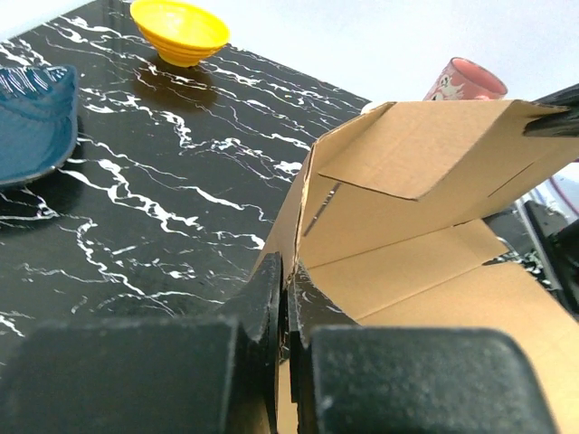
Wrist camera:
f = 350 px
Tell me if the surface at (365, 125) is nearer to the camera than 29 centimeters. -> yes
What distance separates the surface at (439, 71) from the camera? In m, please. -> approx. 0.615 meters
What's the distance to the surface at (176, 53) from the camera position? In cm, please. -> approx. 44.4 centimeters
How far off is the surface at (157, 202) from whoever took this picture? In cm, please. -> approx. 31.7 centimeters
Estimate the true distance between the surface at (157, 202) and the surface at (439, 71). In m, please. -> approx. 0.542 meters
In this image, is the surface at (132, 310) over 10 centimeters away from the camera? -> yes
